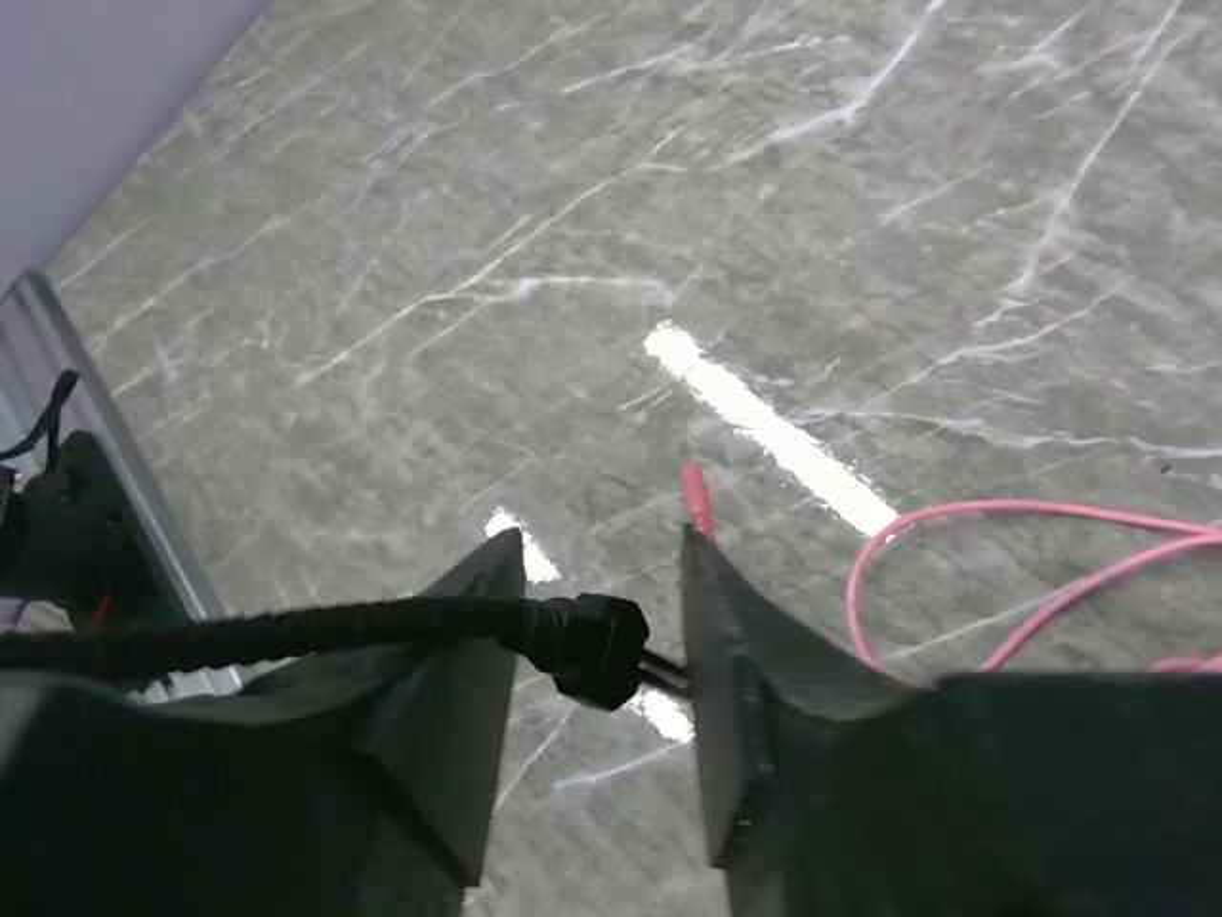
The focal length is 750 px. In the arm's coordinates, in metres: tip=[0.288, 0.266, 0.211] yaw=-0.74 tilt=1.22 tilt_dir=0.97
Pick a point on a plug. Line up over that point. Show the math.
Plug: at (583, 640)
Spot straight below the gripper: (788, 631)
Offset right in the image ~ 0.003 m
Offset up in the image ~ -0.019 m
Image right, in the arm's axes = (cos(yaw), sin(yaw)) = (cos(-0.74), sin(-0.74)) = (0.738, -0.674)
Image up, in the arm's axes = (-sin(yaw), cos(yaw)) = (0.674, 0.738)
Move = offset right * image right + offset up * image up = 0.003 * (0.738, -0.674) + (-0.019) * (0.674, 0.738) = (-0.011, -0.016) m
Target = tip + move = (0.288, 0.266) + (-0.011, -0.016) = (0.277, 0.250) m
Distance to move = sqrt((-0.011)**2 + (-0.016)**2) = 0.019 m
Lined up to begin with (within 0.02 m)? 0.019 < 0.02, so yes
